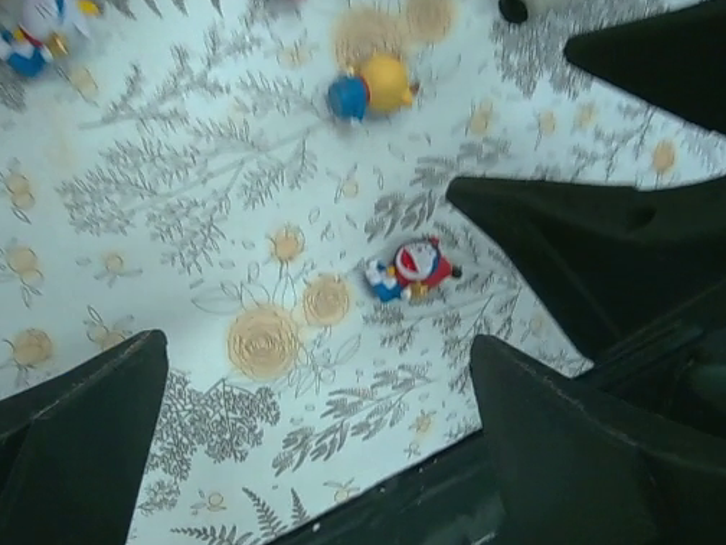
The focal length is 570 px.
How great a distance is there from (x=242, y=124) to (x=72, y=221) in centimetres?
9.9

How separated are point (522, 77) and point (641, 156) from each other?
102 mm

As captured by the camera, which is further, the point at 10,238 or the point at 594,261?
the point at 10,238

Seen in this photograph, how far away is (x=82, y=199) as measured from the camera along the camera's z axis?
0.271 metres

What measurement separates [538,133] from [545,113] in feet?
0.044

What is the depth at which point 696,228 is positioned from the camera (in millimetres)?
129

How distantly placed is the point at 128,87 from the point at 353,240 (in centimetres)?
14.1

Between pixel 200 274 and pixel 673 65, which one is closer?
pixel 673 65

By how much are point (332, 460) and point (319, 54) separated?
22.8 cm

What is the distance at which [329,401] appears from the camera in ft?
1.056

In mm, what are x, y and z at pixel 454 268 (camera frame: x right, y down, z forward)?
(53, -2, 337)

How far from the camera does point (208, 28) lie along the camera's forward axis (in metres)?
0.286

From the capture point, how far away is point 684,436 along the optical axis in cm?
8.6

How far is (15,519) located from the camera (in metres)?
0.074

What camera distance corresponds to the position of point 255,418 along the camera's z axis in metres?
0.308

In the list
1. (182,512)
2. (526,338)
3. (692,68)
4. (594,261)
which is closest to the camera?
(594,261)

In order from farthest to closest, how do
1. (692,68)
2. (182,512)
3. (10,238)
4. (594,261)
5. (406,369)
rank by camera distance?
(406,369), (182,512), (10,238), (692,68), (594,261)

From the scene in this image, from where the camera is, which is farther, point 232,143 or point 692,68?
point 232,143

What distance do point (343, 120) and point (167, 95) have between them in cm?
9.4

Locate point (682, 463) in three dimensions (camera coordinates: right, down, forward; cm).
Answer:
(3.7, 2.2, 6.7)

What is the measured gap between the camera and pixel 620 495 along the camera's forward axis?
0.078 metres

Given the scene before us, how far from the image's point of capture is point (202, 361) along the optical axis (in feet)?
0.973

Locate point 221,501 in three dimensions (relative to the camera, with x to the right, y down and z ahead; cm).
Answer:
(-7.8, 12.6, 30.5)
